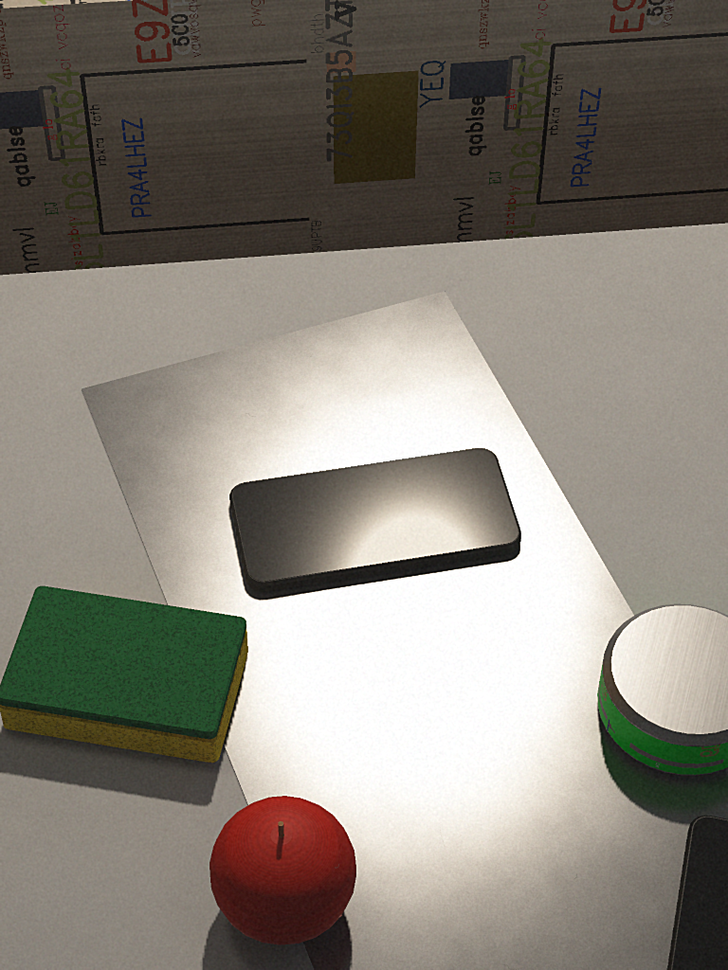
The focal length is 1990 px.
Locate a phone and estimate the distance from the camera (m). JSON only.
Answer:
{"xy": [373, 519], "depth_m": 1.077}

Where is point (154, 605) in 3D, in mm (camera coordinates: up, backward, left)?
(-61, -1014, 107)

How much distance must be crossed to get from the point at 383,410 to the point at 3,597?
0.24 meters

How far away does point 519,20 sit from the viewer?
4.060ft

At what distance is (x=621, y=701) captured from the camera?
3.190 ft

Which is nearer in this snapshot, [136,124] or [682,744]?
[682,744]

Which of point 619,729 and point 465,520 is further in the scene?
point 465,520

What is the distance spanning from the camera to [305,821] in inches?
35.33

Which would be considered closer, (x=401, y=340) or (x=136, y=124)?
(x=401, y=340)

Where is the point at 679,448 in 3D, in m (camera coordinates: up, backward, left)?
(0.021, -1.124, -0.178)

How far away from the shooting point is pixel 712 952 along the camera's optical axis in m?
0.91

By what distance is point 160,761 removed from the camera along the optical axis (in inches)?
38.93

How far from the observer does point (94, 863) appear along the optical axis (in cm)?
95.2

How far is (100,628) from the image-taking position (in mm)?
1005

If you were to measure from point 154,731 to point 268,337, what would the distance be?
0.29 metres

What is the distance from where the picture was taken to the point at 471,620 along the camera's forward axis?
1.04 m

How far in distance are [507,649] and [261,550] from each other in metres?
0.14

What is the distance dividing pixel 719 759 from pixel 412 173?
1.671 ft
